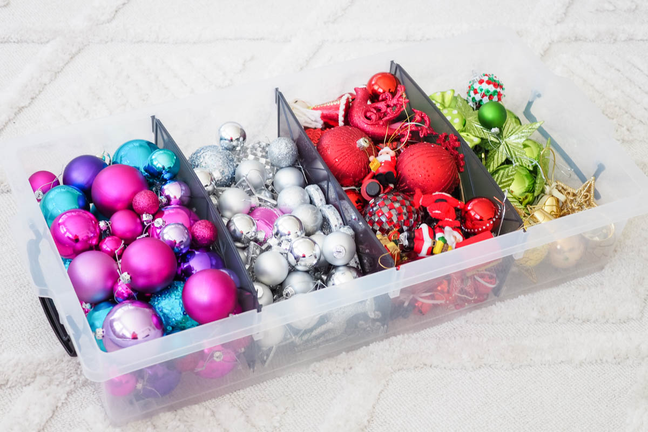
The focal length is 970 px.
(1) Which of the shiny purple ball at pixel (130, 325) or the red textured ball at pixel (426, 169) is the shorter distance from the camera? Reply in plain English.
Solution: The shiny purple ball at pixel (130, 325) and the red textured ball at pixel (426, 169) differ in depth, and the closer of them is the shiny purple ball.
(2) How broad is the shiny purple ball at pixel (130, 325)? Report lengths in cm. Roughly is fine. Reply in plain English.
Solution: The width across the shiny purple ball at pixel (130, 325) works out to 7 centimeters.
(3) Could you tell me whether the red textured ball at pixel (426, 169) would fit into a gap 20 centimeters wide? Write 1 for yes and 0 for no.
Solution: 1
